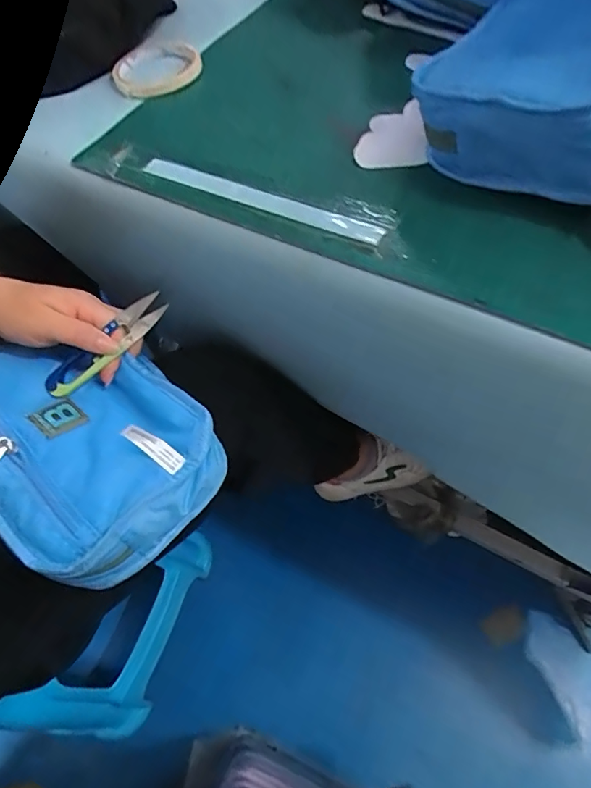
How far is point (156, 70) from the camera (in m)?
0.480
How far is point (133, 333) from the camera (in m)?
0.396
